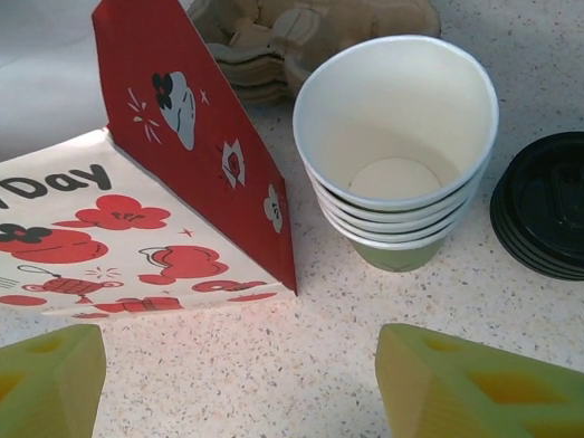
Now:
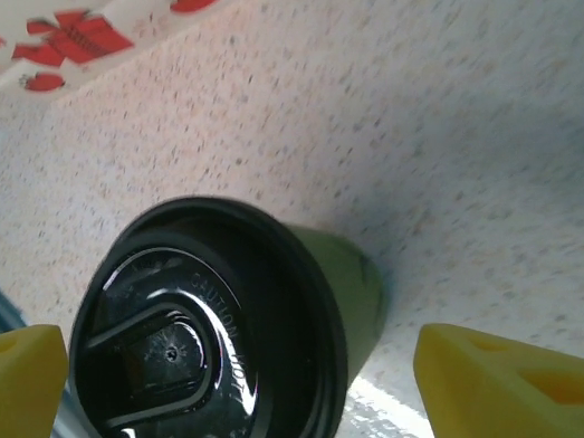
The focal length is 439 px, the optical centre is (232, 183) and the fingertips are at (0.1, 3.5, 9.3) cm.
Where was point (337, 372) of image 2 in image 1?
out of view
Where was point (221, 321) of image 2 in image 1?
out of view
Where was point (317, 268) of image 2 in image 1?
out of view
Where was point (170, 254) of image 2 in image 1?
out of view
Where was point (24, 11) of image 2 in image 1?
[125, 294]
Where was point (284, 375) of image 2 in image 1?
out of view
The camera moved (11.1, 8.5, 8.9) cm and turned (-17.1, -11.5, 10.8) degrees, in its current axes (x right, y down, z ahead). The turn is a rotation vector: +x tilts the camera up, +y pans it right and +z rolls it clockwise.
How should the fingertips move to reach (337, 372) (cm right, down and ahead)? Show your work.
In image 1: out of view, so can't triangulate
Depth by eye ≈ 10.6 cm
Right of the camera = (x − centre x) × depth ÷ focal length = (337 − 232) × 10.6 ÷ 439 = 2.5 cm
Down from the camera = (y − centre y) × depth ÷ focal length = (372 − 183) × 10.6 ÷ 439 = 4.6 cm
Offset = (right, down, depth) − fingertips = (2.5, 4.6, 10.6) − (0.1, 3.5, 9.3) = (2.4, 1.1, 1.3) cm
Between the fingers? maybe
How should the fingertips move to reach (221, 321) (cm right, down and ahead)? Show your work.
In image 1: out of view, so can't triangulate
Depth by eye ≈ 10.8 cm
Right of the camera = (x − centre x) × depth ÷ focal length = (221 − 232) × 10.8 ÷ 439 = -0.3 cm
Down from the camera = (y − centre y) × depth ÷ focal length = (321 − 183) × 10.8 ÷ 439 = 3.4 cm
Offset = (right, down, depth) − fingertips = (-0.3, 3.4, 10.8) − (0.1, 3.5, 9.3) = (-0.4, -0.1, 1.5) cm
Between the fingers? maybe
